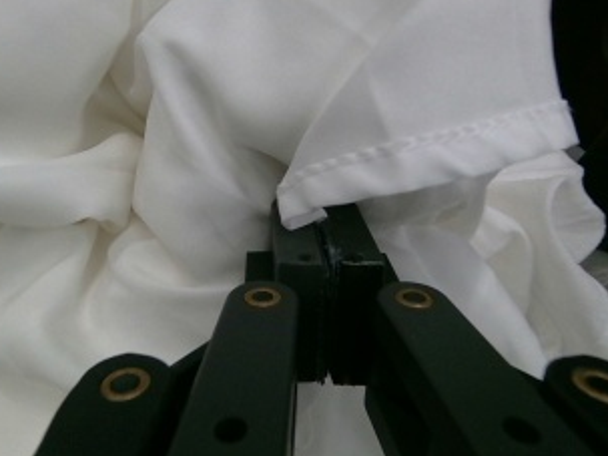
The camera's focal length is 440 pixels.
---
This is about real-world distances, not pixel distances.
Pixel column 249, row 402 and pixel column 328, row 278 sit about 3.6 cm from each other.
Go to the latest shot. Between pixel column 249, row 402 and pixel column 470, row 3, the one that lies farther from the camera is pixel column 470, row 3.
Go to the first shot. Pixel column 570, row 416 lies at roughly 5.7 cm from the camera.
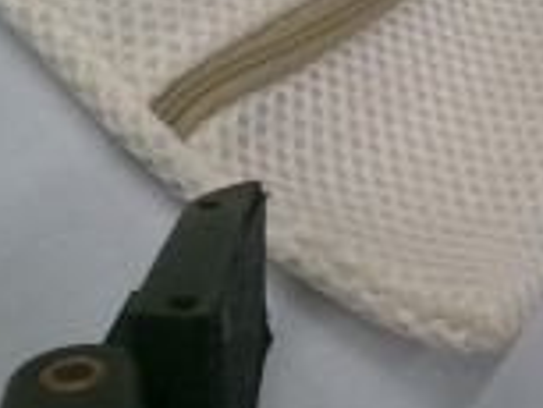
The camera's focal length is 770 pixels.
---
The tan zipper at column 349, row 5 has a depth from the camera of 16.8 cm.
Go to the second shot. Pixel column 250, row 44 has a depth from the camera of 15.7 cm.
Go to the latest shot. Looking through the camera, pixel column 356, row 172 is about 15.7 cm away.
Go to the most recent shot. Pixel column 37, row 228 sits 14.0 cm from the camera.
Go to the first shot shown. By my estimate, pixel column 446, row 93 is 9.8 cm from the camera.
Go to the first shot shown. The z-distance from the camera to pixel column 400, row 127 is 9.7 cm.
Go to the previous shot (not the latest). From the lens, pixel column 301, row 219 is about 10.0 cm away.
